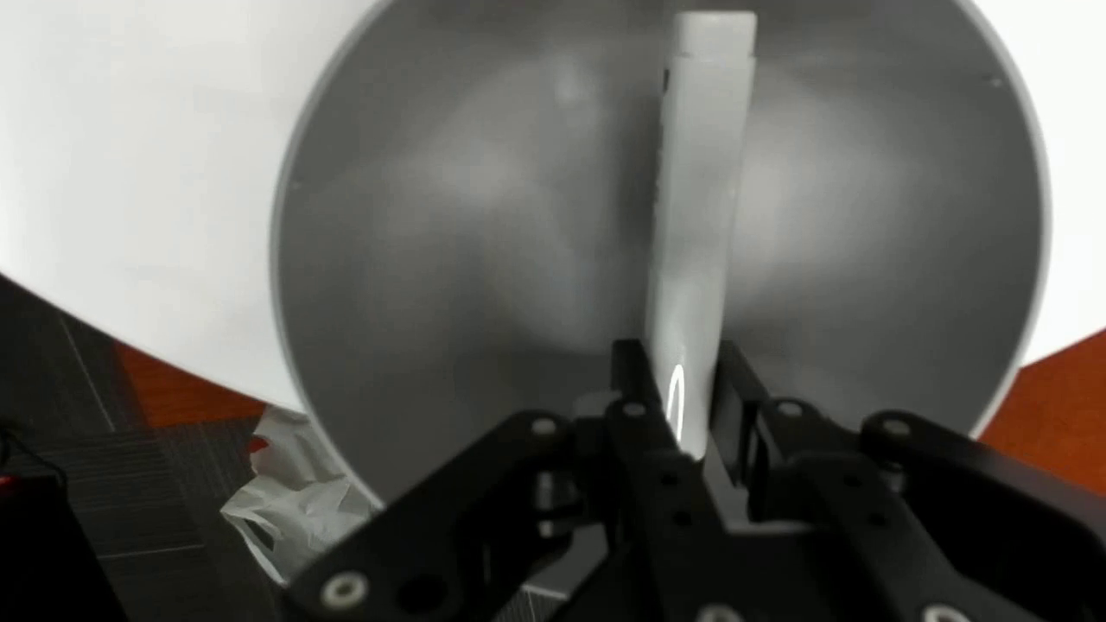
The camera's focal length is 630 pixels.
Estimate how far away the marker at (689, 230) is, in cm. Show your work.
True size ≈ 1.7 cm
Endpoints: (654, 226), (728, 235)
Size in pixels = √((728 − 654)² + (235 − 226)²) = 75 px
Depth = focal length × true size ÷ size in pixels = 630 × 1.7 ÷ 75 = 14.3 cm
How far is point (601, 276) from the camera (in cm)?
20.4
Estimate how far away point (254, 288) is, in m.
0.21
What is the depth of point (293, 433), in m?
0.87
